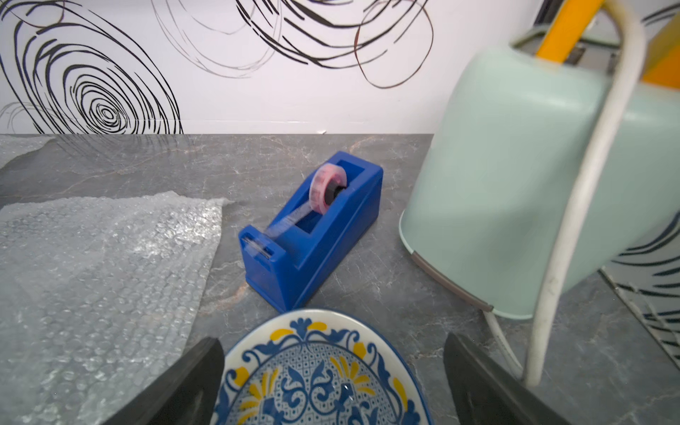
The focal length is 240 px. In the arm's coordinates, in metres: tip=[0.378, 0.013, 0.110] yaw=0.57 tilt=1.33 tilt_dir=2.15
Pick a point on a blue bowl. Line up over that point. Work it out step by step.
Blue bowl: at (319, 367)
Spot straight below the gripper: (337, 400)
Gap right in the picture ≈ -0.011 m
Gap up in the picture ≈ 0.015 m
Picture right, in the arm's axes = (cos(yaw), sin(yaw)) = (cos(0.57), sin(0.57)) = (0.842, 0.540)
Picture up, in the arm's axes = (-sin(yaw), cos(yaw)) = (-0.540, 0.842)
Move = gap right · picture right + gap up · picture up = -0.011 · (0.842, 0.540) + 0.015 · (-0.540, 0.842) = (-0.017, 0.007) m
New position = tip + move = (0.378, 0.013) + (-0.017, 0.007) = (0.361, 0.020) m
Distance to move = √((-0.017)² + 0.007²) = 0.018 m
Lined up before moving (within 0.02 m)? 0.018 < 0.02, so yes
